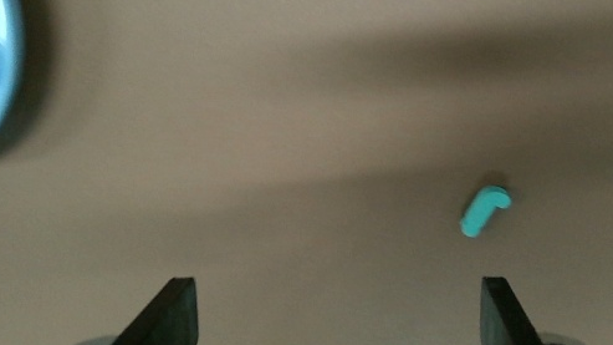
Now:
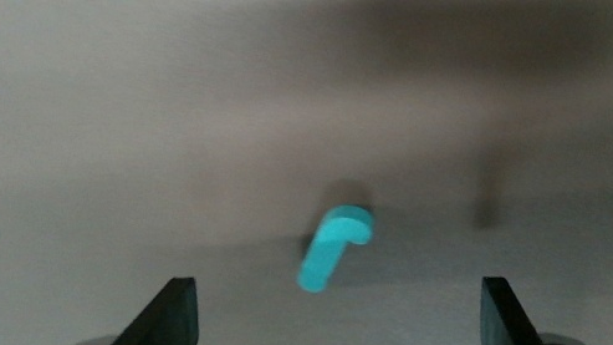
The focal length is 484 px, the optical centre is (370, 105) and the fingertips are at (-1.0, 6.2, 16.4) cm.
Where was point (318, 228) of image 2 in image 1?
[476, 197]
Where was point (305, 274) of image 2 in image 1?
[467, 225]
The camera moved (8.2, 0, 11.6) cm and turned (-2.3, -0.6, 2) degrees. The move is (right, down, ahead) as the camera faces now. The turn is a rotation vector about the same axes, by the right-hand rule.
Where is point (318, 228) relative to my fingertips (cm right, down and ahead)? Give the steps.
Match in image 1: (476, 197)
Lens distortion: small
Without the rotation = (476, 197) rotated by (2.3, 0.6, -2) degrees = (483, 173)
Parallax in x = 483 - 318 = 165 px
Pixels from centre = 483 - 370 = 113 px
Depth = (focal length * move right - pixels from centre * move ahead) / parallax = (484 * 8.2 - 113 * 11.6) / 165 = (3968.8 - 1310.8) / 165 = 2658 / 165 = 16.1 cm
Right of the camera = (x - centre x) * depth / focal length = (318 - 370) * 16.1 / 484 = -1.7 cm
Down from the camera = (y - centre y) * depth / focal length = (228 - 105) * 16.1 / 484 = 4.1 cm
Offset = (right, down, depth) - fingertips = (-1.7, 4.1, 16.1) - (-1.0, 6.2, 16.4) = (-0.7, -2.1, -0.3) cm
Between the fingers? no
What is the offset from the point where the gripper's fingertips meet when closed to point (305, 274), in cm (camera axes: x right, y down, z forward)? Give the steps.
Match in image 1: (467, 225)
Lens distortion: small
Without the rotation = (467, 225) rotated by (2.3, 0.6, -2) degrees = (475, 201)
Parallax in x = 475 - 305 = 170 px
Pixels from centre = 475 - 370 = 105 px
Depth = (focal length * move right - pixels from centre * move ahead) / parallax = (484 * 8.2 - 105 * 11.6) / 170 = (3968.8 - 1218) / 170 = 2750.8 / 170 = 16.2 cm
Right of the camera = (x - centre x) * depth / focal length = (305 - 370) * 16.2 / 484 = -2.2 cm
Down from the camera = (y - centre y) * depth / focal length = (274 - 105) * 16.2 / 484 = 5.7 cm
Offset = (right, down, depth) - fingertips = (-2.2, 5.7, 16.2) - (-1.0, 6.2, 16.4) = (-1.2, -0.5, -0.2) cm
Between the fingers? yes
